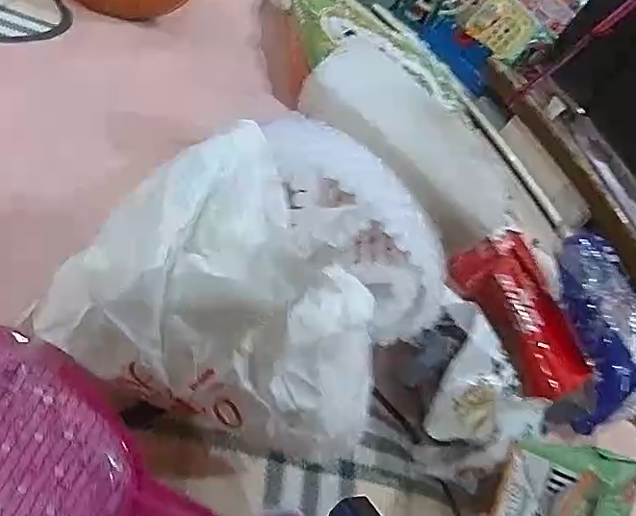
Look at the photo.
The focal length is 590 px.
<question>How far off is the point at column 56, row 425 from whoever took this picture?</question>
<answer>10.0 cm</answer>
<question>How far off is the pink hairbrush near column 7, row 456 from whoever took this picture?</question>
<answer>9.5 cm</answer>
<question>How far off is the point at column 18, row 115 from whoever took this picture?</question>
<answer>18.4 cm</answer>
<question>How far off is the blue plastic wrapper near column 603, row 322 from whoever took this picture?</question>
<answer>29.7 cm</answer>
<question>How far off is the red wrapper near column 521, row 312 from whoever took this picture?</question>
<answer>22.0 cm</answer>
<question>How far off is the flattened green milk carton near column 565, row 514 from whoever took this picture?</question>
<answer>16.4 cm</answer>
